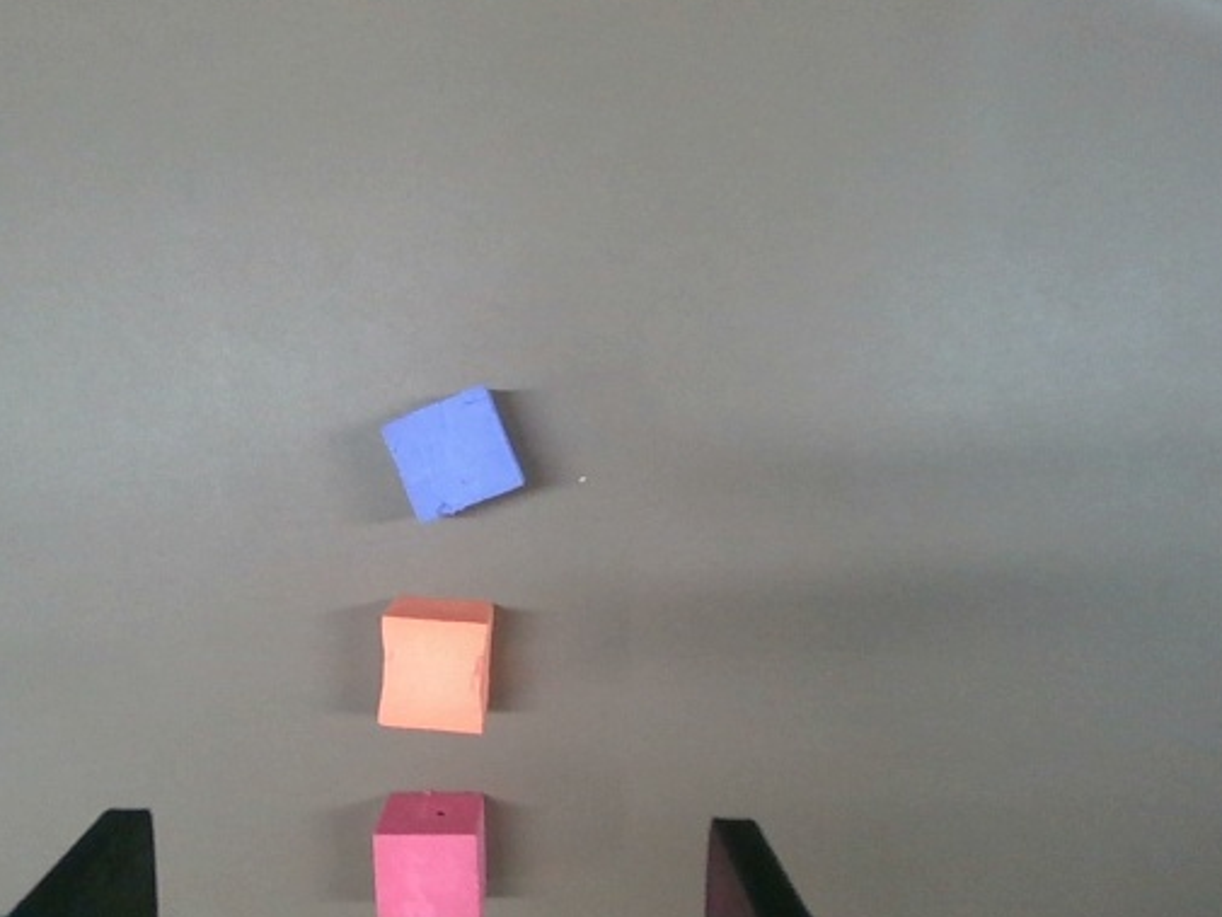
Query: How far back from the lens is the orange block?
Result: ~520 mm
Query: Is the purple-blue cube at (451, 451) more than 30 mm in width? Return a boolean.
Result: True
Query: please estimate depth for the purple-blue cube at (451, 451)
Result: ~509 mm
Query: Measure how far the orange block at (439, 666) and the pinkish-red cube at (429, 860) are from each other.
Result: ~114 mm
